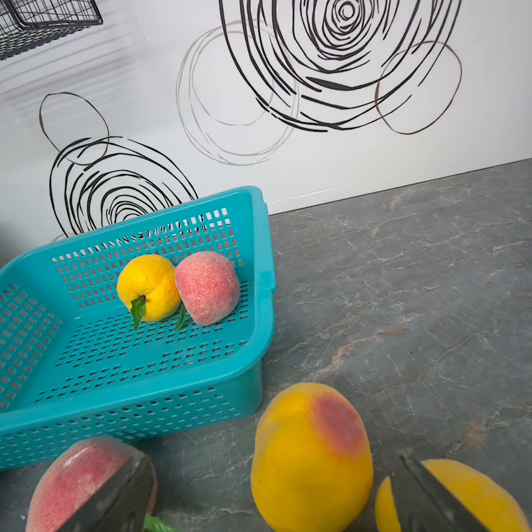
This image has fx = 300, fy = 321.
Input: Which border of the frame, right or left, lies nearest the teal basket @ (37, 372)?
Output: left
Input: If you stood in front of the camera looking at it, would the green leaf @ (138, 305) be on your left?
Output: no
